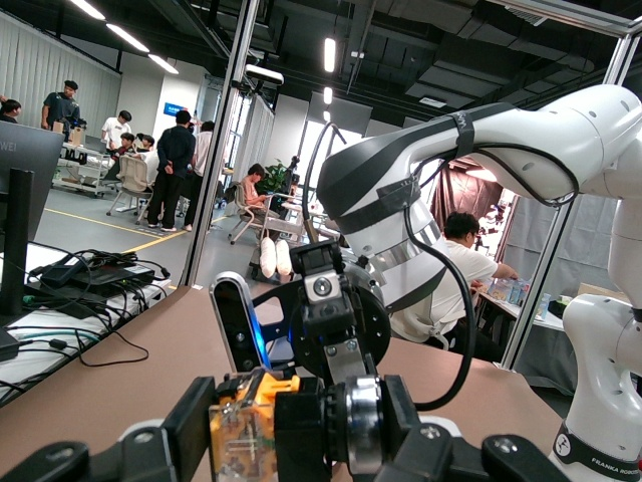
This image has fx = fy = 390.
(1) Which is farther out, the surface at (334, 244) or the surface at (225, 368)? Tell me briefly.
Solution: The surface at (225, 368) is the farther one.
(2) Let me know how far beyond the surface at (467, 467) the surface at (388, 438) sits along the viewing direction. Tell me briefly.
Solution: 3.5 cm behind.
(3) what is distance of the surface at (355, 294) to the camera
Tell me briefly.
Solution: Estimated at 34.4 cm.
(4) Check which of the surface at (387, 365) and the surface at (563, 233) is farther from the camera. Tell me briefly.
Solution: It's the surface at (563, 233).
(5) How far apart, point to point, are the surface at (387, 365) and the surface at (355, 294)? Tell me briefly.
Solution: roughly 91.1 cm
